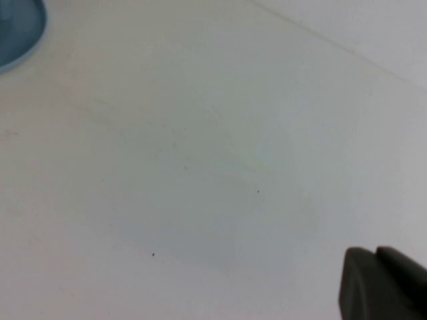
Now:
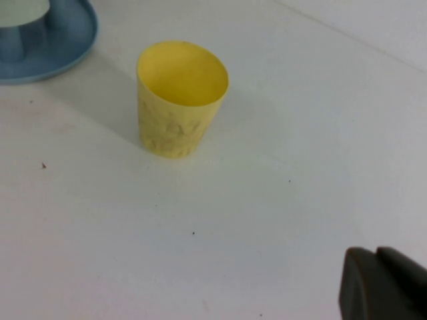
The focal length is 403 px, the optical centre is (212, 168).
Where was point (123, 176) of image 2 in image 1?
[77, 189]
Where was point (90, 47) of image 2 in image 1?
[38, 42]
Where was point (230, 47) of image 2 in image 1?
[196, 42]
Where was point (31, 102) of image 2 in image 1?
out of view
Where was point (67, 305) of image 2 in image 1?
out of view
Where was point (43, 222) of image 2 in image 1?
out of view
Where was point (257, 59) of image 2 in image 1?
[225, 56]
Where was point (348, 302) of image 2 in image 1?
on the gripper
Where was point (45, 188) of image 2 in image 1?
out of view
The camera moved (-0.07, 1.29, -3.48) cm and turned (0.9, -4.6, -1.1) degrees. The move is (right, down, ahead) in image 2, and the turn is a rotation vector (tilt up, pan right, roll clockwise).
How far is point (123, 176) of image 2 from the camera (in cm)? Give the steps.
Match in image 1: (77, 189)
Lens distortion: small
Corrected for the turn = (77, 189) rotated by (-0.9, 4.6, 1.1) degrees = (112, 193)
Shift in y = 193 - 176 = 17 px
Pixels from centre = 193 - 168 = 25 px
Depth = (focal length × move down - pixels from centre × move ahead) / shift = (403 × 1.29 - 25 × (-3.48)) / 17 = (519.87 - (-87)) / 17 = 606.87 / 17 = 35.7 cm
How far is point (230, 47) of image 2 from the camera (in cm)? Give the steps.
Match in image 1: (196, 42)
Lens distortion: small
Corrected for the turn = (196, 42) rotated by (-0.9, 4.6, 1.1) degrees = (231, 49)
Shift in y = 49 - 47 = 2 px, too small to triangulate
Depth ≈ 49.6 cm
